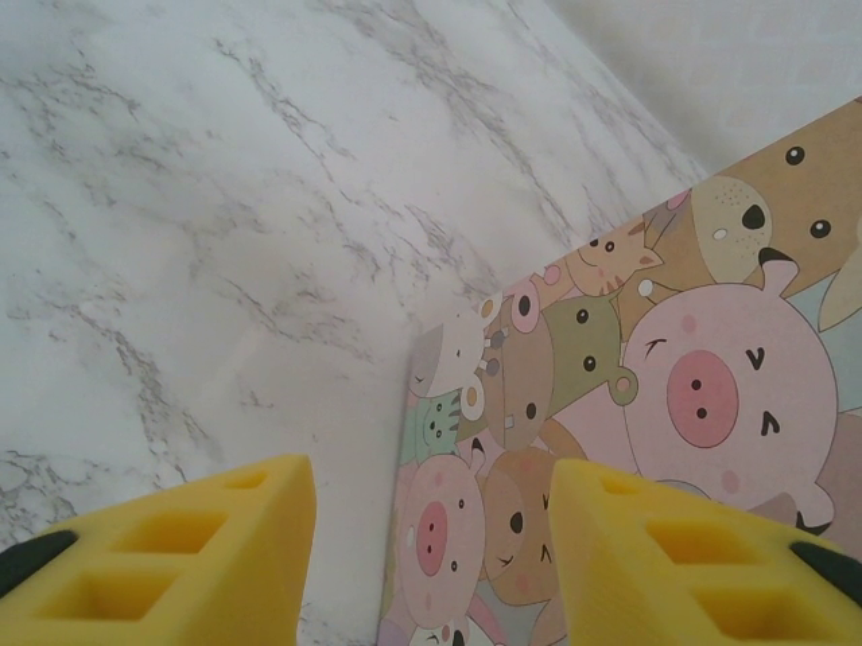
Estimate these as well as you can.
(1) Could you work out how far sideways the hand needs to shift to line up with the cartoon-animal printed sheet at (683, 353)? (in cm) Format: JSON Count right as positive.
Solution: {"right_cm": 7.0}
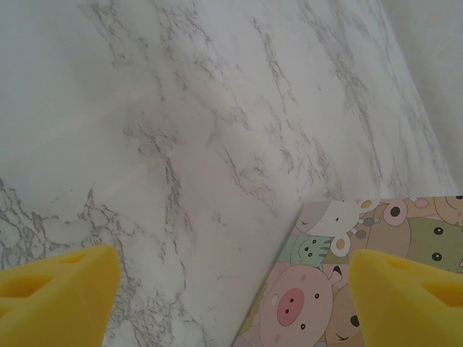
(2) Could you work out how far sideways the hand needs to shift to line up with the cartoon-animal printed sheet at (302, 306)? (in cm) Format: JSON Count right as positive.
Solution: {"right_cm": 5.1}
